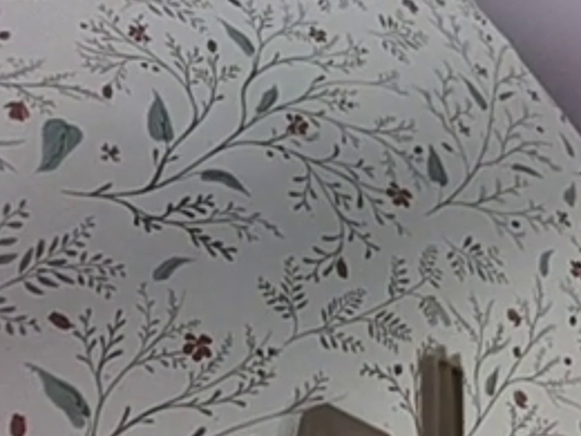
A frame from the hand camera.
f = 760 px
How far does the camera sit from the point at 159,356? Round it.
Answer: 0.32 m
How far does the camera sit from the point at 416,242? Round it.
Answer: 0.44 m
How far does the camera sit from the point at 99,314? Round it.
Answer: 0.32 m
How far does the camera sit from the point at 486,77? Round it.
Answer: 0.60 m
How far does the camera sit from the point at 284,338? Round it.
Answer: 0.36 m
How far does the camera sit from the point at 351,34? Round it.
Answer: 0.53 m
